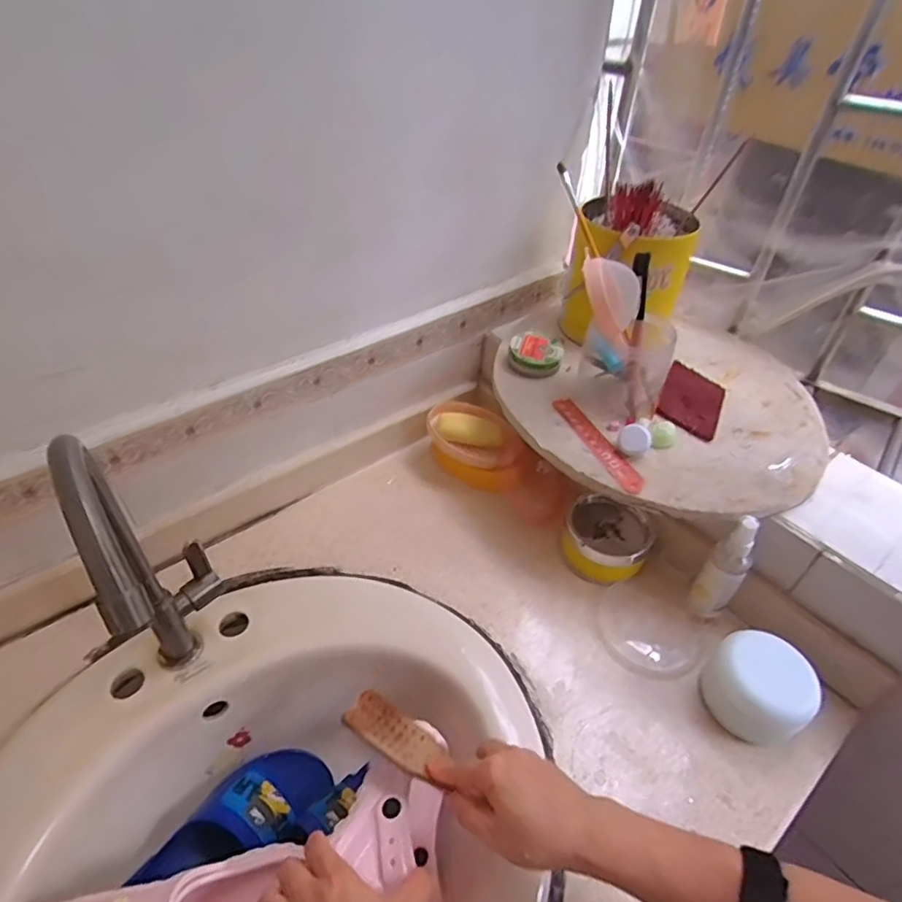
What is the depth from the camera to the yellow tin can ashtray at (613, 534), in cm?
66.1
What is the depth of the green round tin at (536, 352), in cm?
71.6
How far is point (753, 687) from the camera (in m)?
0.51
